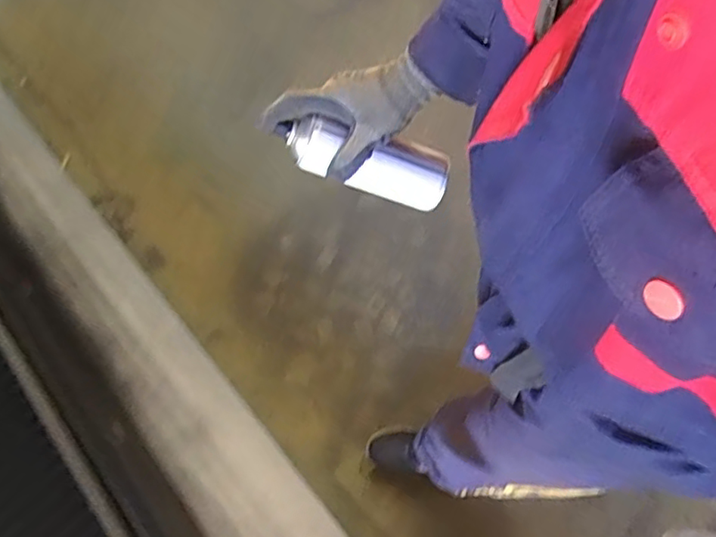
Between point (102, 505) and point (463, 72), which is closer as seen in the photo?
point (463, 72)

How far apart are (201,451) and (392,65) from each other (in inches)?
40.76

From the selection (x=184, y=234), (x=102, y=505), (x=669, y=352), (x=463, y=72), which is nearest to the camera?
(x=669, y=352)

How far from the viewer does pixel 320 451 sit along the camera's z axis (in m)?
1.35

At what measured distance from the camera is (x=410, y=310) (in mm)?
1469

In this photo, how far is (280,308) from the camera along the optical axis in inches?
58.82

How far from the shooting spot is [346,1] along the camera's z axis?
2056mm

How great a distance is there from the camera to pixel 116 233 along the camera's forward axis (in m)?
1.74

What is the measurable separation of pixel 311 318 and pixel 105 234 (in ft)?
2.33

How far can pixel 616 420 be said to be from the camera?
329 mm

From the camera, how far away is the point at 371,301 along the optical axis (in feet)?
4.93

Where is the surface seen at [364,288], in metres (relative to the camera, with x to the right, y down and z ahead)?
(0.019, 0.052, 1.517)

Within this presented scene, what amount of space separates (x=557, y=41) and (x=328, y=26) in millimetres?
2009

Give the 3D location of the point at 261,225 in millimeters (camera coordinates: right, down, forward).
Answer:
(-272, -121, 1691)

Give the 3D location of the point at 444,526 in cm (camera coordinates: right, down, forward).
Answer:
(18.4, 54.3, 122.5)

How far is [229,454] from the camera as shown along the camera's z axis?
1350 mm

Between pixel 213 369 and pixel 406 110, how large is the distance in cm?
103.5

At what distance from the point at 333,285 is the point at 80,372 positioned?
24.62 inches

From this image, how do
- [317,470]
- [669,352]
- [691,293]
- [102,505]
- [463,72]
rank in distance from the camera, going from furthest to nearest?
[317,470] > [102,505] > [463,72] > [669,352] > [691,293]

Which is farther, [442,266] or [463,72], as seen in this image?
[442,266]

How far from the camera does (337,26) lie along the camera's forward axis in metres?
2.04

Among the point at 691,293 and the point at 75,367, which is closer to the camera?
the point at 691,293

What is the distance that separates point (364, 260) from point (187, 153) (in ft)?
2.33
